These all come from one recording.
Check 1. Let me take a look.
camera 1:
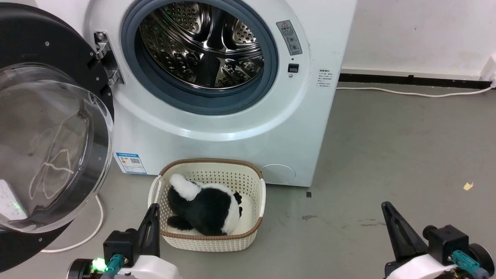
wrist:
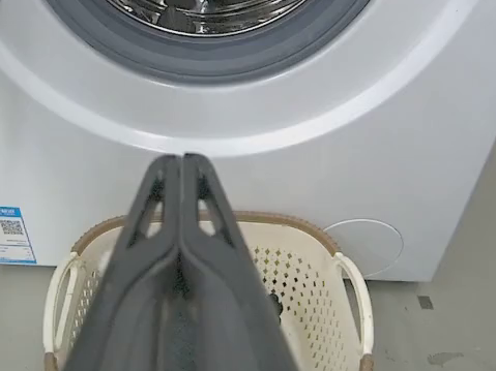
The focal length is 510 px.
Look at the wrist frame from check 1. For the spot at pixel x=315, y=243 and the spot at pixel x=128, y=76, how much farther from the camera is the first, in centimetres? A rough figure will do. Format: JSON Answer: {"result_cm": 9}
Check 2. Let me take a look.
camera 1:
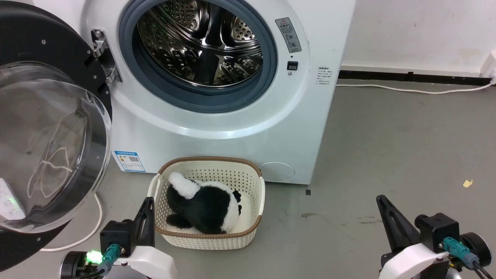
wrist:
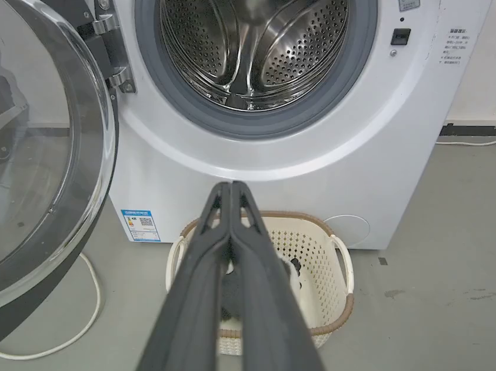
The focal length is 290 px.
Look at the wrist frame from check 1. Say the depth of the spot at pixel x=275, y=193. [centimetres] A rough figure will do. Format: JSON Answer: {"result_cm": 58}
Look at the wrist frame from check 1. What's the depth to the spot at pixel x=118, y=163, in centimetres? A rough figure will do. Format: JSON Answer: {"result_cm": 55}
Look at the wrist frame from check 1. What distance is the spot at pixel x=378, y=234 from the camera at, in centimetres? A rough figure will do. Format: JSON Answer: {"result_cm": 63}
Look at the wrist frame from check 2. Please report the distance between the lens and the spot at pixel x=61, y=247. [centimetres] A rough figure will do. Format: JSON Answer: {"result_cm": 29}
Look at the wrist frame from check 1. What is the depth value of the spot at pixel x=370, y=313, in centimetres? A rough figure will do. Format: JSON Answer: {"result_cm": 49}
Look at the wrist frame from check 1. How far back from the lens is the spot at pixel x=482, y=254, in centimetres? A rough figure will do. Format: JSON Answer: {"result_cm": 78}
